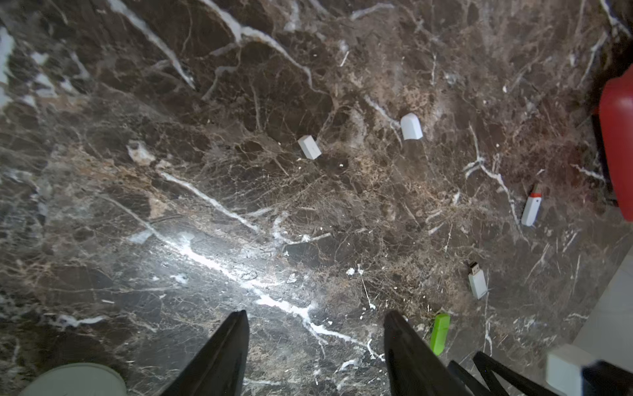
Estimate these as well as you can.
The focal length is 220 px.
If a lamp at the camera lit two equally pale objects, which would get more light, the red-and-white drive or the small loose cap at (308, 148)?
the small loose cap
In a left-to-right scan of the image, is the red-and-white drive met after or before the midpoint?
after
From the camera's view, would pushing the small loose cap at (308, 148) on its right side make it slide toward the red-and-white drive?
no
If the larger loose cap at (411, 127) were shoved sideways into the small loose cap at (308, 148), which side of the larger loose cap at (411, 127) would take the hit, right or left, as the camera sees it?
left
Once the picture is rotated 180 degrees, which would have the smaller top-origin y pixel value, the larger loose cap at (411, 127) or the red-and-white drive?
the red-and-white drive
